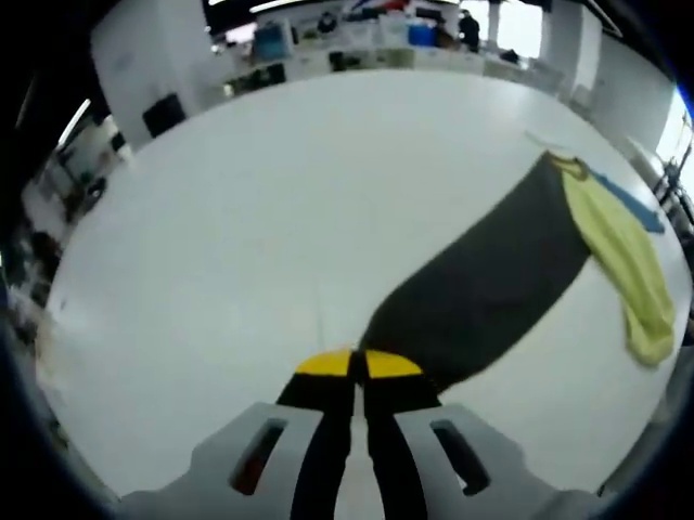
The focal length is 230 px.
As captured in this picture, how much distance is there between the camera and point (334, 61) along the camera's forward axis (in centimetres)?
305.9

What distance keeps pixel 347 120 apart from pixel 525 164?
32.4 cm

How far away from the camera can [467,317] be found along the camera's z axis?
0.533 ft

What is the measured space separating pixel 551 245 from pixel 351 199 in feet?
0.780

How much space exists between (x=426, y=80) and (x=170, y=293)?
2.661 ft

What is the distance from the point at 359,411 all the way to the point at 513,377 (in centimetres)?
12.6

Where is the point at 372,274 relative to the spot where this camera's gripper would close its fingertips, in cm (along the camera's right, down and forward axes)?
(1.7, -3.3, 7.5)

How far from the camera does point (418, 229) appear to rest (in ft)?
0.733

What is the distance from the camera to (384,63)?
307.3cm

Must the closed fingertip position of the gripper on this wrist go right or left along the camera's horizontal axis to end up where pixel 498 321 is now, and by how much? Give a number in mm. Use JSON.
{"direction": "right", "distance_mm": 118}

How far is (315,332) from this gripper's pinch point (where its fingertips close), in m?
0.060

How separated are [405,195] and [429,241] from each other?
67 mm

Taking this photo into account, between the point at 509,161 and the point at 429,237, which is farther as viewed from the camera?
the point at 509,161

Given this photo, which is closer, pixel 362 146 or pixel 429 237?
pixel 429 237

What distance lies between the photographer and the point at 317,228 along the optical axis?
23.4cm

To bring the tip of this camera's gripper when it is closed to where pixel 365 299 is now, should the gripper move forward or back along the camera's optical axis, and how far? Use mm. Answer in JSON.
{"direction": "forward", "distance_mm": 63}

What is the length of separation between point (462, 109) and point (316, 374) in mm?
550

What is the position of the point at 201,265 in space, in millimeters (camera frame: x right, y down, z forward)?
(-177, 14, 220)

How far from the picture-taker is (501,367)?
0.466 ft

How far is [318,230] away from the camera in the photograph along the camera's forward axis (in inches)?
9.14

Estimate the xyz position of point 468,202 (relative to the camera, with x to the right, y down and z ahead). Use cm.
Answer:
(13.0, -6.0, 24.0)

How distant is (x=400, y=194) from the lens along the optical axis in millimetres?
252

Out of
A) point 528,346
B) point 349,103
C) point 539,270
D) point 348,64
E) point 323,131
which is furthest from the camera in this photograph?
point 348,64

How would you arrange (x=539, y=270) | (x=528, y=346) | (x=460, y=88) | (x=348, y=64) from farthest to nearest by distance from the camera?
1. (x=348, y=64)
2. (x=460, y=88)
3. (x=539, y=270)
4. (x=528, y=346)

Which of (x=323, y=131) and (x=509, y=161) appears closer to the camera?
(x=509, y=161)

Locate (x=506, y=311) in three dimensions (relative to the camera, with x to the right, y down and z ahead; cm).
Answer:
(12.7, 4.8, 16.0)

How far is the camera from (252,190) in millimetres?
283
